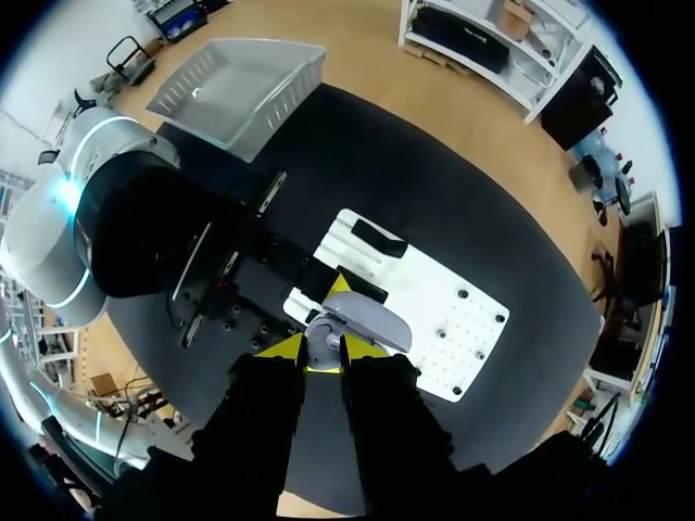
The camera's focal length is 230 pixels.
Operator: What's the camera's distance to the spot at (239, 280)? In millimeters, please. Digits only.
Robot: 308
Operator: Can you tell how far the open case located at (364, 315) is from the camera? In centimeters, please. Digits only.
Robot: 10.2
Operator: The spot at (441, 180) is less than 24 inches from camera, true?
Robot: yep
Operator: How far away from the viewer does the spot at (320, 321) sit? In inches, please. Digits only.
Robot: 4.6
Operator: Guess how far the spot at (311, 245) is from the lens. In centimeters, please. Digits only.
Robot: 30.6
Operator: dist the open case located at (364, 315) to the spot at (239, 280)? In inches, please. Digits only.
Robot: 10.0
